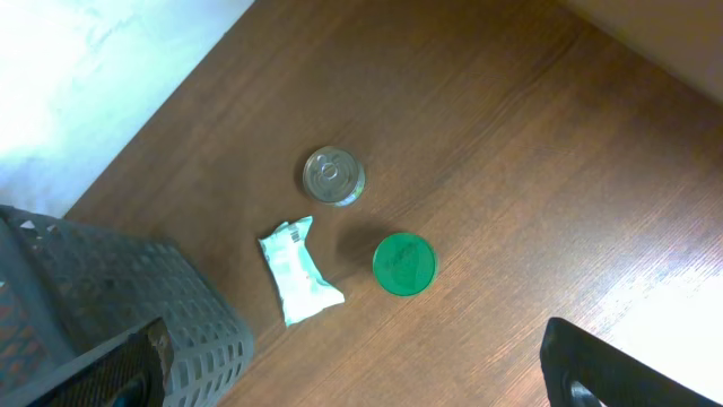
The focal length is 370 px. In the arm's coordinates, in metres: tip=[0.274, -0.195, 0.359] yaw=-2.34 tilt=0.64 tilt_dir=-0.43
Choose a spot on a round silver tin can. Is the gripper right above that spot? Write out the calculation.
Round silver tin can: pixel (334, 179)
Going straight down, the gripper lands at: (428, 284)
Offset right in the picture ≈ -0.117 m
Offset up in the picture ≈ 0.127 m
Picture right, in the arm's axes = (cos(yaw), sin(yaw)) = (cos(-2.34), sin(-2.34)) = (-0.696, -0.718)
Picture up, in the arm's axes = (-sin(yaw), cos(yaw)) = (0.718, -0.696)
Move = offset right × picture right + offset up × picture up = -0.117 × (-0.696, -0.718) + 0.127 × (0.718, -0.696) = (0.173, -0.004) m
Target = tip + move = (0.274, -0.195) + (0.173, -0.004) = (0.447, -0.199) m
Distance to move = √(0.173² + (-0.004)²) = 0.173 m
Lined up (within 0.02 m)? 0.173 ≥ 0.02, so no
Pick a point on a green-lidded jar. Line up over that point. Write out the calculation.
Green-lidded jar: pixel (404, 265)
Going straight down, the gripper lands at: (428, 284)
Offset right in the picture ≈ -0.024 m
Offset up in the picture ≈ 0.020 m
Picture right, in the arm's axes = (cos(yaw), sin(yaw)) = (cos(-2.34), sin(-2.34)) = (-0.696, -0.718)
Picture up, in the arm's axes = (-sin(yaw), cos(yaw)) = (0.718, -0.696)
Move = offset right × picture right + offset up × picture up = -0.024 × (-0.696, -0.718) + 0.020 × (0.718, -0.696) = (0.031, 0.003) m
Target = tip + move = (0.274, -0.195) + (0.031, 0.003) = (0.305, -0.192) m
Distance to move = √(0.031² + 0.003²) = 0.031 m
Lined up before moving (within 0.02 m)? 0.031 ≥ 0.02, so no
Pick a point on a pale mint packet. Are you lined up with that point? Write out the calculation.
Pale mint packet: pixel (307, 294)
Going straight down, the gripper lands at: (428, 284)
Offset right in the picture ≈ -0.151 m
Offset up in the picture ≈ -0.017 m
Picture right, in the arm's axes = (cos(yaw), sin(yaw)) = (cos(-2.34), sin(-2.34)) = (-0.696, -0.718)
Picture up, in the arm's axes = (-sin(yaw), cos(yaw)) = (0.718, -0.696)
Move = offset right × picture right + offset up × picture up = -0.151 × (-0.696, -0.718) + (-0.017) × (0.718, -0.696) = (0.093, 0.120) m
Target = tip + move = (0.274, -0.195) + (0.093, 0.120) = (0.367, -0.075) m
Distance to move = √(0.093² + 0.120²) = 0.152 m
Lined up (within 0.02 m)? 0.152 ≥ 0.02, so no
